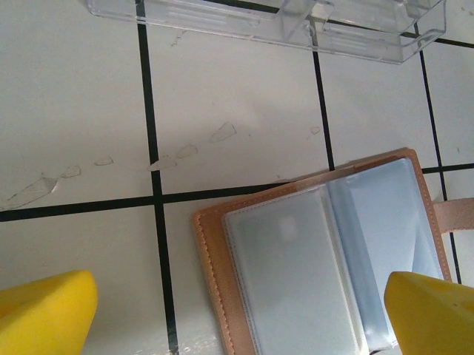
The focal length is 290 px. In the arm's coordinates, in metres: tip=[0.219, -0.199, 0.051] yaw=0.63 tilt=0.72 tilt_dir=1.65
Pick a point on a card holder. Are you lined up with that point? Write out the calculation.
Card holder: pixel (326, 259)
Where the gripper would land if lowered vertically: (200, 266)
Offset right in the picture ≈ 0.066 m
Offset up in the picture ≈ 0.001 m
Picture right, in the arm's axes = (cos(yaw), sin(yaw)) = (cos(0.63), sin(0.63)) = (0.808, 0.589)
Picture up, in the arm's axes = (-sin(yaw), cos(yaw)) = (-0.589, 0.808)
Move = offset right × picture right + offset up × picture up = 0.066 × (0.808, 0.589) + 0.001 × (-0.589, 0.808) = (0.053, 0.040) m
New position = tip + move = (0.219, -0.199) + (0.053, 0.040) = (0.272, -0.159) m
Length of the move = √(0.053² + 0.040²) = 0.066 m
Lined up (within 0.02 m)? 0.066 ≥ 0.02, so no
